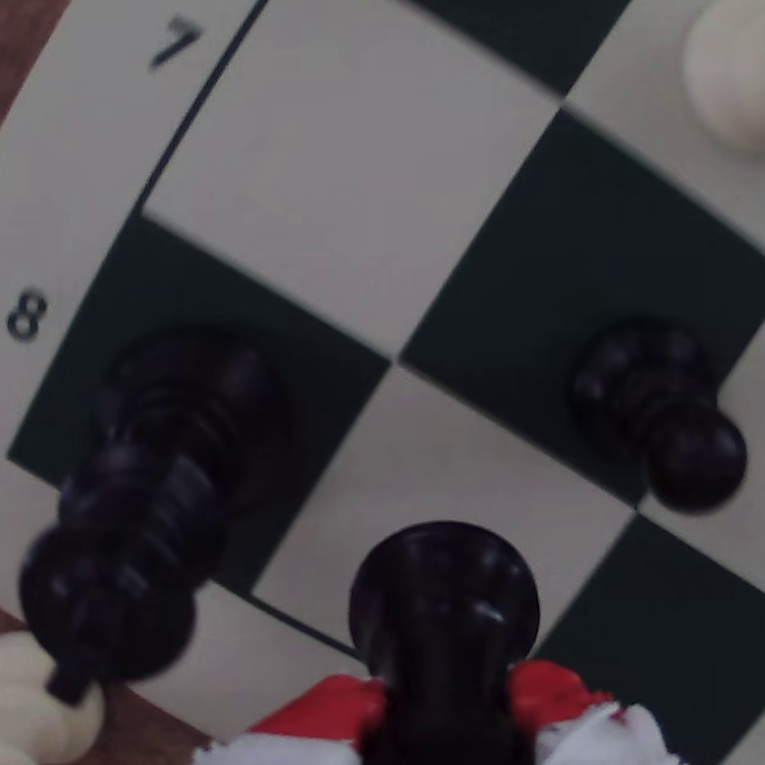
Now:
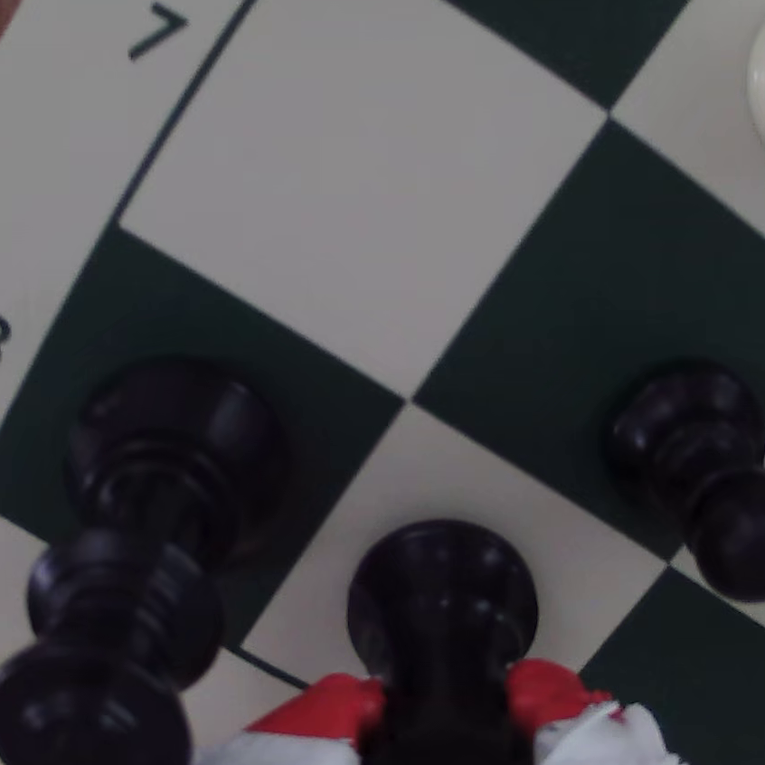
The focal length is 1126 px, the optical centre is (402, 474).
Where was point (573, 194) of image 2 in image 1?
[533, 175]
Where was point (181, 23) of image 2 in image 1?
[195, 36]
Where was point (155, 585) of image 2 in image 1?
[169, 489]
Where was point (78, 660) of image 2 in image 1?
[98, 531]
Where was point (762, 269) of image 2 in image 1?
[706, 236]
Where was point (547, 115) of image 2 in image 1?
[505, 107]
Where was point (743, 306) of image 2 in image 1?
[690, 270]
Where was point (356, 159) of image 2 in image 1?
[344, 150]
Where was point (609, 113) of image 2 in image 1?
[563, 101]
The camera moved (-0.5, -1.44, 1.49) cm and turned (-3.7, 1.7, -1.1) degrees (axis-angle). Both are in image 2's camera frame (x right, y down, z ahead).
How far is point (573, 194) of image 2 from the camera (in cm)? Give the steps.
Match in image 1: (533, 175)
Lens distortion: too large to triangulate
Depth: about 11.0 cm
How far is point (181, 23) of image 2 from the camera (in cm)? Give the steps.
Match in image 1: (195, 36)
Lens distortion: too large to triangulate
Depth: about 10.0 cm
